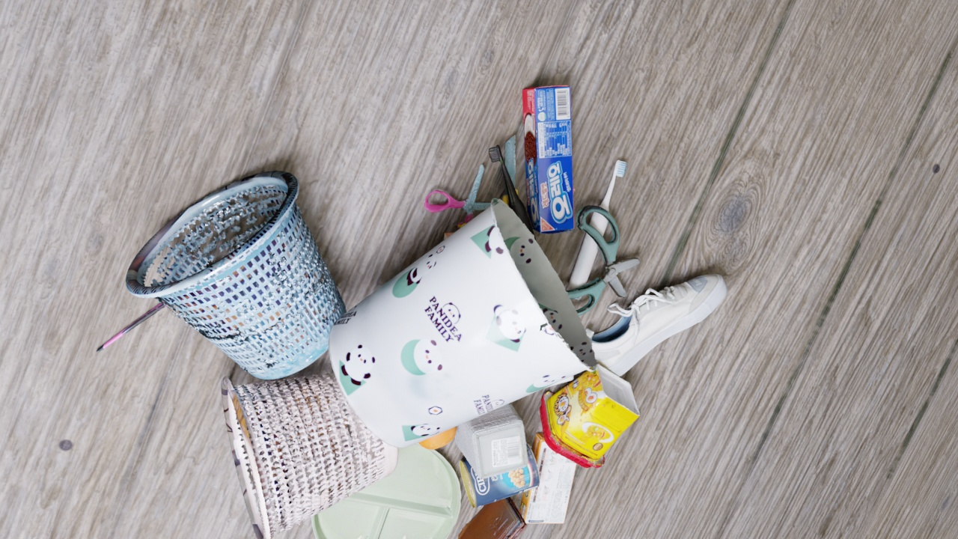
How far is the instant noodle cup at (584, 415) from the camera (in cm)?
105.5
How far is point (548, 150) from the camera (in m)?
0.96
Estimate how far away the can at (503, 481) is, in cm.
107.4
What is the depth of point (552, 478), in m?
1.12
